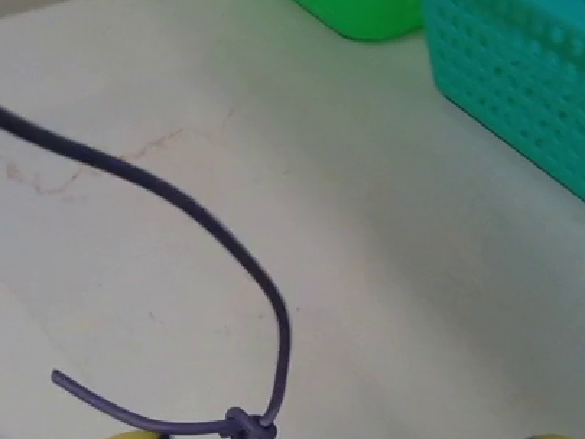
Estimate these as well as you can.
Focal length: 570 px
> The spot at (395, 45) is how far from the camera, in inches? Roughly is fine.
It's 15 inches away.
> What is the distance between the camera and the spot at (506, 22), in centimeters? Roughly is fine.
Roughly 25 centimeters from the viewpoint.
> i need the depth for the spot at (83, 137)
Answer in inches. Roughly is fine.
Depth: 13 inches.
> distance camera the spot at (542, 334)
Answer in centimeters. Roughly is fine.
Approximately 23 centimeters.
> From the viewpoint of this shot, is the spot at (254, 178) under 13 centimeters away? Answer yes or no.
No
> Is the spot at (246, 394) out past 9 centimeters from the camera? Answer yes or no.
Yes
